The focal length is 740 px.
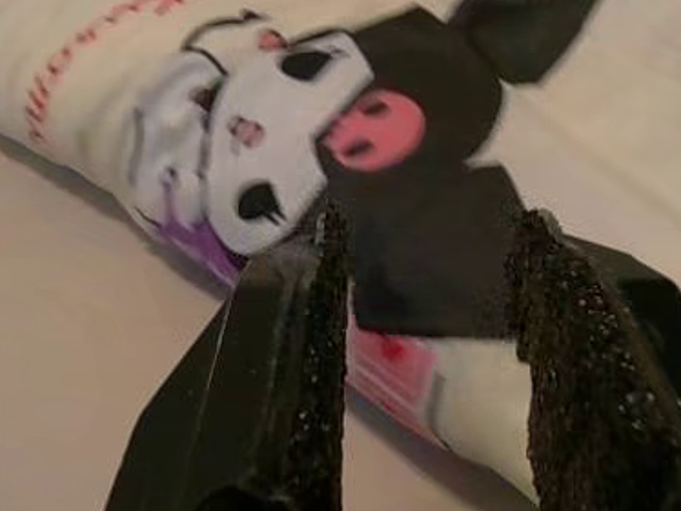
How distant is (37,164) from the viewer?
0.489 meters

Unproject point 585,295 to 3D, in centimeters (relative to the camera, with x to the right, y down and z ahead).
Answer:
(2.6, 0.4, 8.1)

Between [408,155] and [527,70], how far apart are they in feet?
0.193

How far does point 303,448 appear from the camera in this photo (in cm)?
6.8

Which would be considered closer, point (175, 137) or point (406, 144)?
point (406, 144)

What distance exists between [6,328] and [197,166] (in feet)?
0.433

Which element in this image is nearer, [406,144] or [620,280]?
[620,280]

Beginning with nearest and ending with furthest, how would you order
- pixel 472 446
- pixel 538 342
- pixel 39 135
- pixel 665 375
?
pixel 665 375, pixel 538 342, pixel 472 446, pixel 39 135

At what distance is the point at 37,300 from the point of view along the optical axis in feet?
1.246

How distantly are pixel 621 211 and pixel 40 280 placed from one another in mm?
296

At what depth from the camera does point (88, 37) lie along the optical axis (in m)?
0.416

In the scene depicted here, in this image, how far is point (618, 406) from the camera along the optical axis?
0.231 feet

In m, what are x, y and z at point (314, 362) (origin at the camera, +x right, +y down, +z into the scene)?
(-0.003, 0.011, 0.075)

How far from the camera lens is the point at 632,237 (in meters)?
0.215

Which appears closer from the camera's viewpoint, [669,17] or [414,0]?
[669,17]

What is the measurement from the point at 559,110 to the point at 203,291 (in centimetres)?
19.2

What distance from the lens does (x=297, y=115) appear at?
0.299 meters

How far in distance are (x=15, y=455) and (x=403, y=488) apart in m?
0.157

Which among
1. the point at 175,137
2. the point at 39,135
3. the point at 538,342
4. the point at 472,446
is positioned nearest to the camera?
the point at 538,342

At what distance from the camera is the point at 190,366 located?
0.075 m

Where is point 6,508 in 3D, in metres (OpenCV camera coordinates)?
(-0.126, 0.095, 0.293)

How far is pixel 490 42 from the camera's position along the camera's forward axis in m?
0.298

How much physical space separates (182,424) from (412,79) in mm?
243
